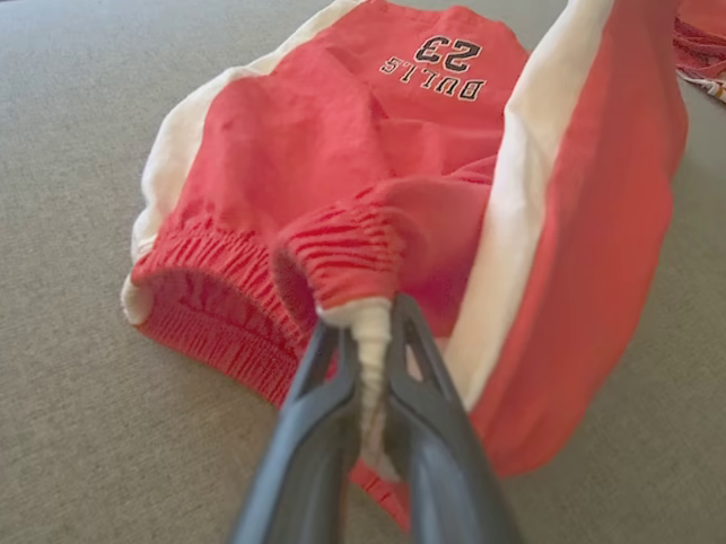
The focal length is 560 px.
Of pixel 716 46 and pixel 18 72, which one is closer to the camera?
pixel 18 72

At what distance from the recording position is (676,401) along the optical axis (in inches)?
9.03

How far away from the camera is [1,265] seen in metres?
0.200

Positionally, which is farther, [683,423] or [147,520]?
[683,423]

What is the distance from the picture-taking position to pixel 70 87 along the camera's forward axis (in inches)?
10.70

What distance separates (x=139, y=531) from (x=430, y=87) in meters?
0.245

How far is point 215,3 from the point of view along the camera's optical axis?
0.356 m

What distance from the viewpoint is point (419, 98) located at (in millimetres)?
292

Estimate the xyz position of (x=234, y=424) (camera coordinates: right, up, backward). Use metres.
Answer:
(-0.041, -0.049, -0.182)

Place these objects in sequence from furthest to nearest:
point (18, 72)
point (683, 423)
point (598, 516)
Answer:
point (18, 72)
point (683, 423)
point (598, 516)

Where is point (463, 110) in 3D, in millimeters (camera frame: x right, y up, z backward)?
(54, 86, -291)

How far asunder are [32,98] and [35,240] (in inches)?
3.80

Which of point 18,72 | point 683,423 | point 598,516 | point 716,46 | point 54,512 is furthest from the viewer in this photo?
point 716,46

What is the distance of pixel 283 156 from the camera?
8.77 inches

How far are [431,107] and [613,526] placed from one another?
20.3cm

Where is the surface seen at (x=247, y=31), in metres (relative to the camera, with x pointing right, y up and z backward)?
(-0.072, 0.150, -0.334)

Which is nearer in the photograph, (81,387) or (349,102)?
(81,387)

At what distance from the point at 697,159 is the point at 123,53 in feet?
1.125

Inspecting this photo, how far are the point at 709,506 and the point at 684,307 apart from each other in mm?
87

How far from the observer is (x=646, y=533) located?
20.0 centimetres

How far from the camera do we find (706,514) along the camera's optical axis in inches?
8.27

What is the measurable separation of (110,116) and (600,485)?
0.261 metres

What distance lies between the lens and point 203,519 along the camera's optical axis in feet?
0.545
